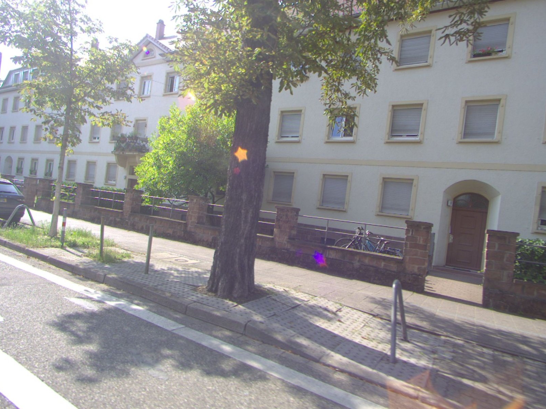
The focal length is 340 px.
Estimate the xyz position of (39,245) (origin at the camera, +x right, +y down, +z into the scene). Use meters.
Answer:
(-5.37, 0.91, 7.60)

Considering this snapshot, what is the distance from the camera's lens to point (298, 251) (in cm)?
951

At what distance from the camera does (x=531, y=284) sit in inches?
266

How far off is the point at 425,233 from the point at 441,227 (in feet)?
20.1

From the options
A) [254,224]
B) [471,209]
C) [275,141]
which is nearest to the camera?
[254,224]

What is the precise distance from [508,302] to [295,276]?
4.43m

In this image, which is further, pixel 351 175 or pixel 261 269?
pixel 351 175

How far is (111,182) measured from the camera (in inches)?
964

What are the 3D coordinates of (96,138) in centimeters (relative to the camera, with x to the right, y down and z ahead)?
(-1365, -491, 2583)

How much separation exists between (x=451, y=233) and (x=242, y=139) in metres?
11.6

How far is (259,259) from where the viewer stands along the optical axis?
9.79 metres

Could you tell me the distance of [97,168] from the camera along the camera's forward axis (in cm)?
2522

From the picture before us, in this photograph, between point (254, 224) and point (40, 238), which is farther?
point (40, 238)

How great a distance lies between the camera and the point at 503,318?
20.8 feet

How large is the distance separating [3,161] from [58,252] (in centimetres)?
3509

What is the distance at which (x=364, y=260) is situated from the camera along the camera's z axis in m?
8.54

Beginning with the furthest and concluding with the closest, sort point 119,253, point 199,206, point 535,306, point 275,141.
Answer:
point 275,141
point 199,206
point 119,253
point 535,306

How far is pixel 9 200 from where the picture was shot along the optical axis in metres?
10.7

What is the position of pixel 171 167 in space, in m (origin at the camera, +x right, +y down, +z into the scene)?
(-4.27, -1.51, 14.15)

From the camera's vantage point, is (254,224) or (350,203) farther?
(350,203)

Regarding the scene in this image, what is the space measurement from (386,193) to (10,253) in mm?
12878

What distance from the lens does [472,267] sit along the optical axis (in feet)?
42.9

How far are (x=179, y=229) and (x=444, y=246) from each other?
1025cm
